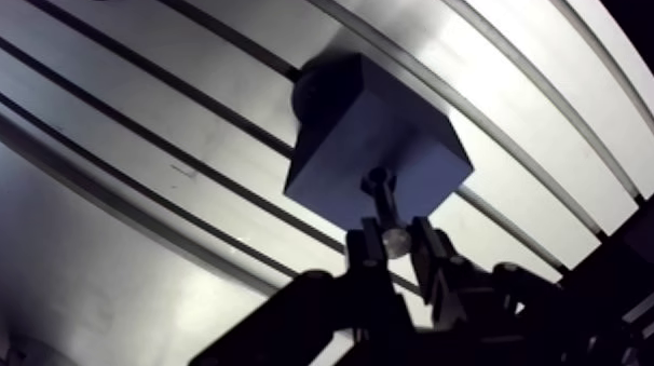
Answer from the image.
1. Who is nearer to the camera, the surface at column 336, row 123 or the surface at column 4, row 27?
the surface at column 336, row 123
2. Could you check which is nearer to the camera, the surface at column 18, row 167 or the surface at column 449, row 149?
the surface at column 449, row 149
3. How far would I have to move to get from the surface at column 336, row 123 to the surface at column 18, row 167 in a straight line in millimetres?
about 294 millimetres
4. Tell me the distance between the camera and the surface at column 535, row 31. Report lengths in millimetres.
about 232 millimetres
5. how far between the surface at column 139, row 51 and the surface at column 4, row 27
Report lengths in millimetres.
about 134 millimetres
